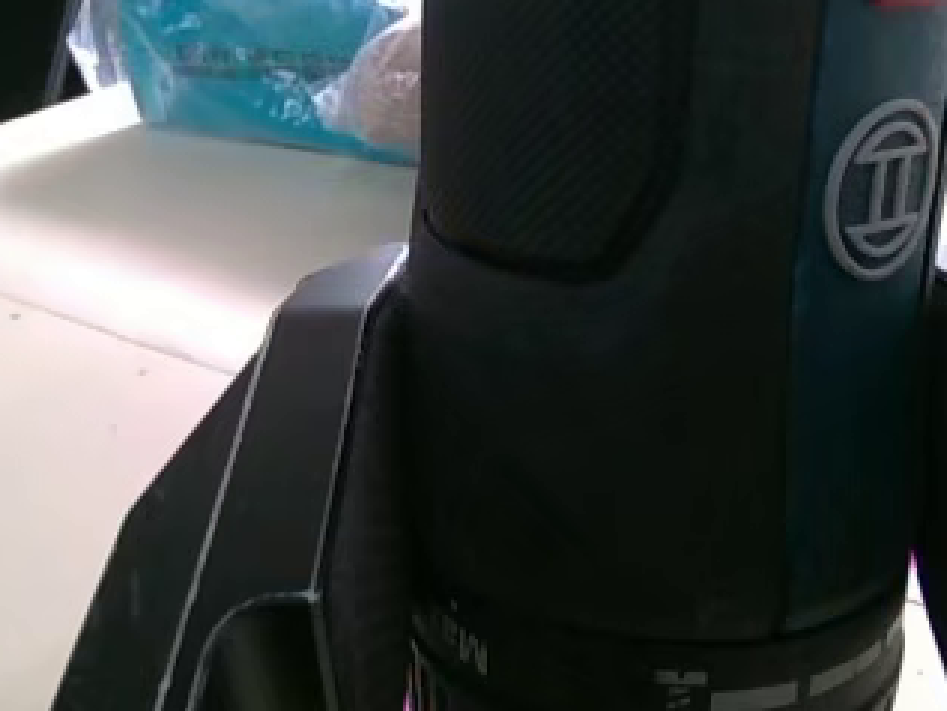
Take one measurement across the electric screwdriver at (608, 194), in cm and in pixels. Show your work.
Physical size ≈ 3.3 cm
Edges: (423, 187), (936, 209)
Apparent size = √((936 - 423)² + (209 - 187)²) = 513 px
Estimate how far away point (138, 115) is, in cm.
67.8
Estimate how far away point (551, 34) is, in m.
0.068
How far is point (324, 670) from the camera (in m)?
0.061
